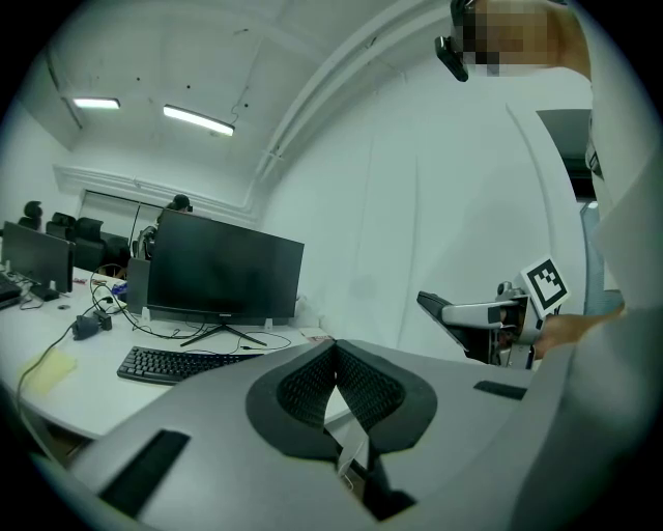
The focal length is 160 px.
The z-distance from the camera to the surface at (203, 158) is 2.104 m.
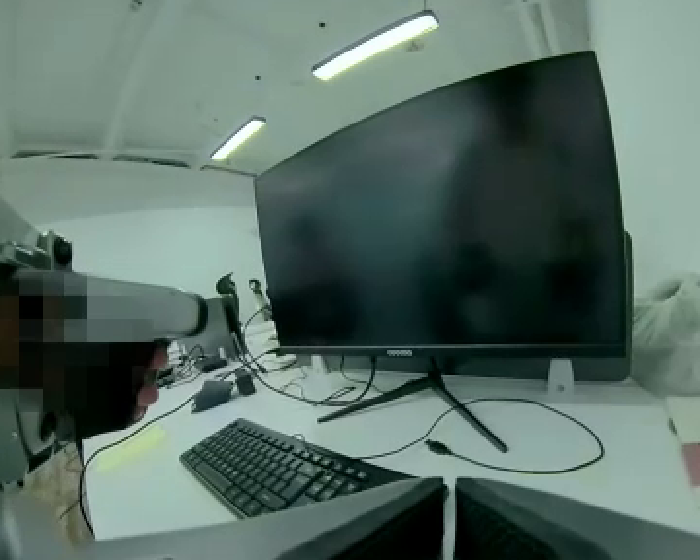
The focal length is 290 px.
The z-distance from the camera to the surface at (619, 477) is 0.167 m.
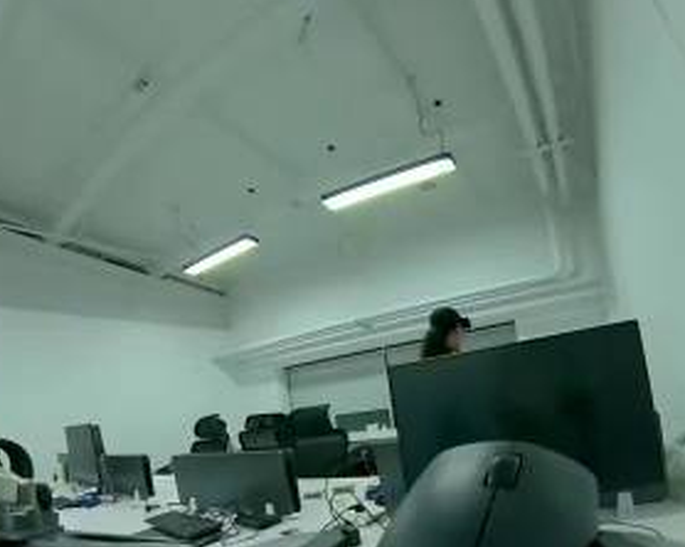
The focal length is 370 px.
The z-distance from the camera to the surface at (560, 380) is 0.674 m.
